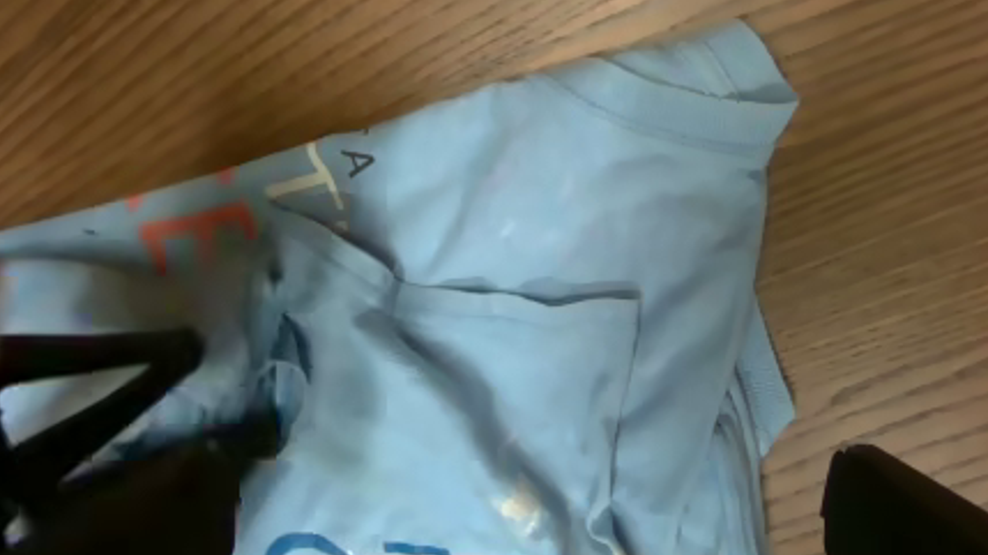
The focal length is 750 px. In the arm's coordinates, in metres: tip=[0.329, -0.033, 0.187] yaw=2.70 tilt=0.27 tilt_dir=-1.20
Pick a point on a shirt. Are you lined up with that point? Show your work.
Shirt: at (535, 328)
Spot straight below the gripper: (631, 190)
Gap right in the image ≈ -0.035 m
Gap up in the image ≈ -0.056 m
Image right, in the arm's axes = (cos(yaw), sin(yaw)) = (cos(2.70), sin(2.70)) = (-0.904, 0.427)
Image up, in the arm's axes = (-sin(yaw), cos(yaw)) = (-0.427, -0.904)
Move = gap right · image right + gap up · image up = -0.035 · (-0.904, 0.427) + (-0.056) · (-0.427, -0.904) = (0.056, 0.036) m
Goal = tip + move = (0.329, -0.033) + (0.056, 0.036) = (0.385, 0.003) m
Distance to move = √(0.056² + 0.036²) = 0.067 m
Lined up (within 0.02 m)? 0.067 ≥ 0.02, so no
